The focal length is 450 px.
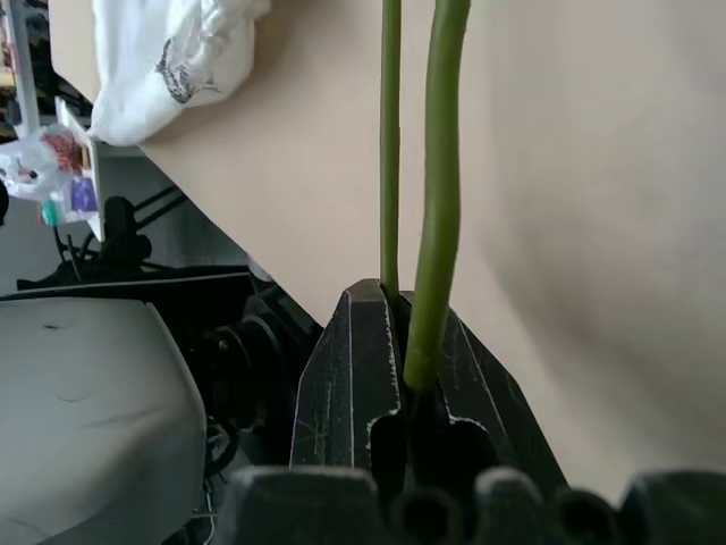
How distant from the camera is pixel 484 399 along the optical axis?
6.2cm

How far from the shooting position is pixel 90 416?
23.7cm

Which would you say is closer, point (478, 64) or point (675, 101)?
point (675, 101)

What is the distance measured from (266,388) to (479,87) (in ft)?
0.897

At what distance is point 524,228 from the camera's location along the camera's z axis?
0.106 meters

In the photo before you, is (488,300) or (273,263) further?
(273,263)

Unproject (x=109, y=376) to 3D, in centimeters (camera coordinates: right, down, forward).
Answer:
(-14.4, 6.2, 25.7)

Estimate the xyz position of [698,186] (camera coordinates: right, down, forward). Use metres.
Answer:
(0.059, -0.014, 0.078)

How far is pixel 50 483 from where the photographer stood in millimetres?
212

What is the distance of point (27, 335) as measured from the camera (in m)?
0.266

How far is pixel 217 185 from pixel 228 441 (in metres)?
0.180

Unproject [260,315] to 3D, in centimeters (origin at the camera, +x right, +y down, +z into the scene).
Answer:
(-8.0, 3.7, 36.6)

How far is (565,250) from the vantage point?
9.9cm

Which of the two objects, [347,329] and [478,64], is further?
[478,64]

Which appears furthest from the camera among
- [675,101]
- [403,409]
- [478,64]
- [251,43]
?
[251,43]

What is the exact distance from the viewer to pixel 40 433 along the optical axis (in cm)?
22.3

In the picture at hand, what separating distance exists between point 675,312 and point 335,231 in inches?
4.29

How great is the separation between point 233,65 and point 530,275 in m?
0.135

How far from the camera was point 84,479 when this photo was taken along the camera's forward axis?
21.9cm

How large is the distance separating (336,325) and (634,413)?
0.067 meters

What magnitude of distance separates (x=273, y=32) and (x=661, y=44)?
14.1cm

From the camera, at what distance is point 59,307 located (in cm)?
29.5

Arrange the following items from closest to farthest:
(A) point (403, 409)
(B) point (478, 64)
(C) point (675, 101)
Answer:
(A) point (403, 409)
(C) point (675, 101)
(B) point (478, 64)
